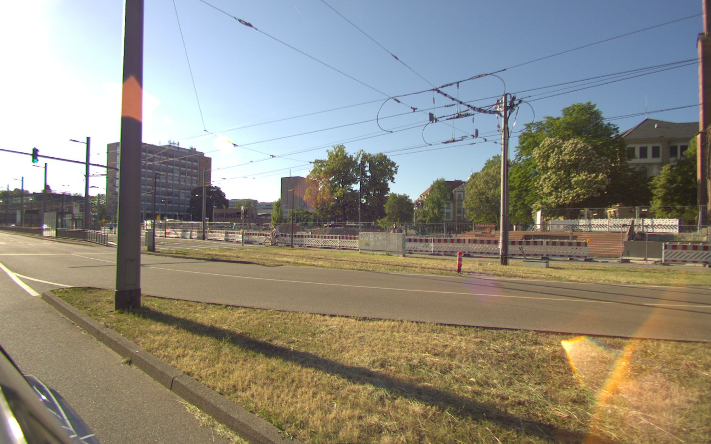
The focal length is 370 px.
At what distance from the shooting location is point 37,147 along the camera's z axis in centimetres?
2170

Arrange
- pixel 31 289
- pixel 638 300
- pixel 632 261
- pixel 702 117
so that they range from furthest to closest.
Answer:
pixel 702 117 > pixel 632 261 > pixel 638 300 > pixel 31 289

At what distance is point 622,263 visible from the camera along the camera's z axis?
19.2 metres

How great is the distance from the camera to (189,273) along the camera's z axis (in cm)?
1134

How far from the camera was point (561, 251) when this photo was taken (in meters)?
26.2

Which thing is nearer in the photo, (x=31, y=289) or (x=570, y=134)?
(x=31, y=289)

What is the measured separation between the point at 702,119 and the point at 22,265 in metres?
53.5

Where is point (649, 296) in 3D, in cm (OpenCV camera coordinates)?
(753, 186, 928)

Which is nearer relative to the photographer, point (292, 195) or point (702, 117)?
point (292, 195)

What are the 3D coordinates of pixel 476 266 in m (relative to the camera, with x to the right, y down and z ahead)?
(5.69, 1.99, 16.62)

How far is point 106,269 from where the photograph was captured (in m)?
11.7

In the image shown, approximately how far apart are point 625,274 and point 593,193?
32.4 meters

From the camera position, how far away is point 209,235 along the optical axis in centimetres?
4210

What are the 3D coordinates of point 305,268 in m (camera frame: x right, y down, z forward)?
(-1.67, 1.76, 13.90)

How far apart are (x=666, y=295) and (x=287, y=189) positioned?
24330 mm

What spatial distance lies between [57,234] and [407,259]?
38853mm

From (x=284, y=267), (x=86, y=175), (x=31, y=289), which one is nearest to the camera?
(x=31, y=289)

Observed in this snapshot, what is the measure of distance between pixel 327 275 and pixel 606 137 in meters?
50.2

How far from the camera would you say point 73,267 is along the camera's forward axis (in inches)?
469

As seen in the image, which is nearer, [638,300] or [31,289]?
[31,289]

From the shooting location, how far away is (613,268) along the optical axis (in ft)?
52.7

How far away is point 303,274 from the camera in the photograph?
38.4 feet

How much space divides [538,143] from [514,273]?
46424 millimetres
